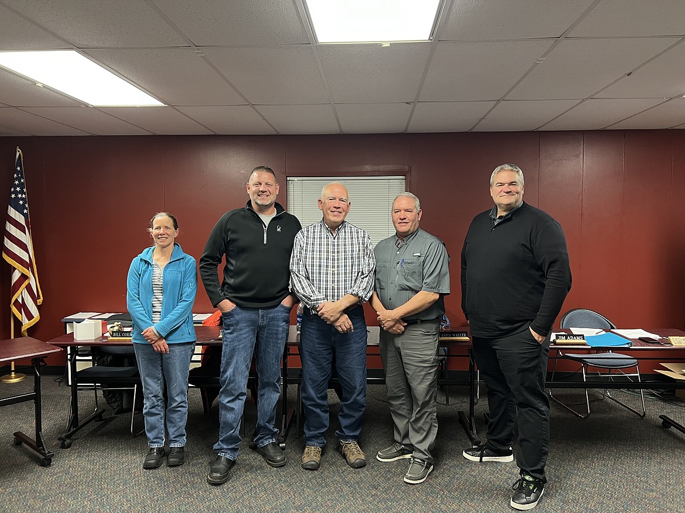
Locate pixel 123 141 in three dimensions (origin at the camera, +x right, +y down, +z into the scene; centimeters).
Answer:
(-259, -136, 527)

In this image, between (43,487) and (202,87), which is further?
(202,87)

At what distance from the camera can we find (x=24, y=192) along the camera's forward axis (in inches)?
200

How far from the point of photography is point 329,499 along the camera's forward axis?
8.78ft

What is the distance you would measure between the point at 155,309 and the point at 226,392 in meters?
0.75

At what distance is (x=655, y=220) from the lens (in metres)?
5.05

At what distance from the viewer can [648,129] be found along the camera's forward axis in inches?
197

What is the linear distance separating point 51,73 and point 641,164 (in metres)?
5.76

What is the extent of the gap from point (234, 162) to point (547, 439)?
13.9ft

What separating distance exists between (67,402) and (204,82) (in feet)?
11.0

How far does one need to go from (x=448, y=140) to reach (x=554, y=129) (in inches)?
45.3

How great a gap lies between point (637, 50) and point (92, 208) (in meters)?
5.51

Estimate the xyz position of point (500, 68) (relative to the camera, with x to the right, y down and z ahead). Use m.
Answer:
(1.11, -1.31, 3.12)

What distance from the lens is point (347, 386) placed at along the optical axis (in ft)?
10.1

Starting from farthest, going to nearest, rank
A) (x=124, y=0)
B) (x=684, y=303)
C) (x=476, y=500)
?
(x=684, y=303), (x=476, y=500), (x=124, y=0)

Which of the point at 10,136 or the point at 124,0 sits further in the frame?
the point at 10,136

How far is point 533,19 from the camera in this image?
7.85 ft

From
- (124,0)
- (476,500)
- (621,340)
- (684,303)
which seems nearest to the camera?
(124,0)

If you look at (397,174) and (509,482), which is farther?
(397,174)

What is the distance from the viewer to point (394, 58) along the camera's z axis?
2945 millimetres

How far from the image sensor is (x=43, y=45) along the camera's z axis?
2.73m

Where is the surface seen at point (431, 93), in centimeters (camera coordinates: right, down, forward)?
(73, -135, 368)

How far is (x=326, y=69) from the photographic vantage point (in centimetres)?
314
